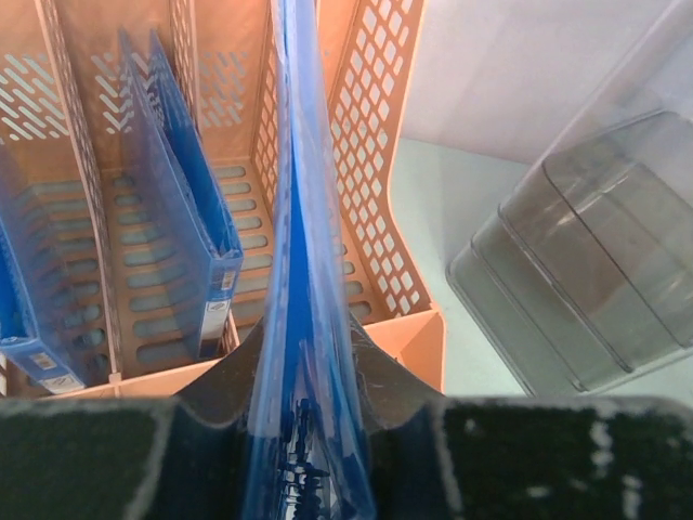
- Let me know the depth of the point at [497, 389]. No need to be exact.
- 0.46 m.
- What's the length of the vector from the point at [533, 65] to the point at [624, 102]? No need to be exact.
- 0.27 m.
- How far apart are the point at [676, 212] and the point at [216, 310] in real space, point to point? No need to be exact.
- 0.30 m.
- What's the depth of the point at [483, 375] in this frame? No need to be exact.
- 0.46 m.
- Tell me the distance from the camera to the point at [676, 212]. No need to be exact.
- 0.30 m.
- Work out how far the point at [440, 456] is from the camera's viewpoint. No need to be exact.
- 0.03 m.
- What's the distance to the point at [216, 310] from the camera position? No need to be exact.
- 0.31 m.
